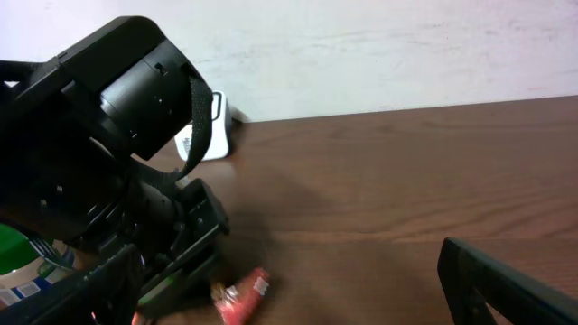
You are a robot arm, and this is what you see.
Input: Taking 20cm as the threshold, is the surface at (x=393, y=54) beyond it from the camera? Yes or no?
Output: yes
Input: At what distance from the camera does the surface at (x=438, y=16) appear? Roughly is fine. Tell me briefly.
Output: Roughly 47cm.
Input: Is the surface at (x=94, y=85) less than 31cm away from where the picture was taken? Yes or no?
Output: yes
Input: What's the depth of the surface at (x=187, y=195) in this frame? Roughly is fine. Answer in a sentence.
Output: The camera is 23cm from the surface at (x=187, y=195).
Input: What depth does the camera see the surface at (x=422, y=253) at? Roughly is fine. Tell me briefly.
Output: 28cm, roughly.
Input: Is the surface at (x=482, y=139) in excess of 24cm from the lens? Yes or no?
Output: yes
